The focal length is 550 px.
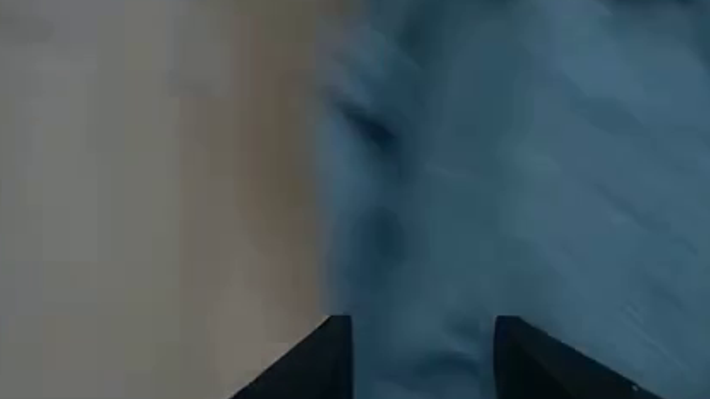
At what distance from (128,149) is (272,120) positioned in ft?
0.16

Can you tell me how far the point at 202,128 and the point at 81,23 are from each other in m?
0.08

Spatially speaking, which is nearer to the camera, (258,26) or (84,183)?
(84,183)

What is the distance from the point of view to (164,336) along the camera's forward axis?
5.71 inches

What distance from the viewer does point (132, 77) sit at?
0.21 m

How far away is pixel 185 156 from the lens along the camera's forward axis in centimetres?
18.8

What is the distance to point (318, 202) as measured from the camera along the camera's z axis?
0.592ft

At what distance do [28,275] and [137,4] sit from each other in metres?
0.13

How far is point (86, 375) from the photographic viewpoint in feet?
0.45

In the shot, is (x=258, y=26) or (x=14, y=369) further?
(x=258, y=26)

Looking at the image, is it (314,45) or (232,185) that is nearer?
(232,185)

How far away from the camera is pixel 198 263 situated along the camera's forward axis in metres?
0.16

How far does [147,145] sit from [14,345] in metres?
0.07

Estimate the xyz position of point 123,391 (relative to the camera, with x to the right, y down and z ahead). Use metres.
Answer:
(-0.057, 0.047, 0.135)

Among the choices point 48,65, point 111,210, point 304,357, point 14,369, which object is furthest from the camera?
point 48,65

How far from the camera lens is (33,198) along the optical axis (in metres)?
0.17

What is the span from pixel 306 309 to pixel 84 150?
0.09 meters

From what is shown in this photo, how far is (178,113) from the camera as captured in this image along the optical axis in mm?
200

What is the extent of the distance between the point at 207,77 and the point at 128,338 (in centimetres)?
10.8

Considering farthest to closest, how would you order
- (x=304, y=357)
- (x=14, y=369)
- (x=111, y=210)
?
(x=111, y=210), (x=14, y=369), (x=304, y=357)

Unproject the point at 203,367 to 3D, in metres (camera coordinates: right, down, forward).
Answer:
(-0.039, 0.043, 0.140)

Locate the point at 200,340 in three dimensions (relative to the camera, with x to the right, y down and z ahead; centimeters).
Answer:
(-4.1, 3.7, 14.5)

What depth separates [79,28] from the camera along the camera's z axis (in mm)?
225
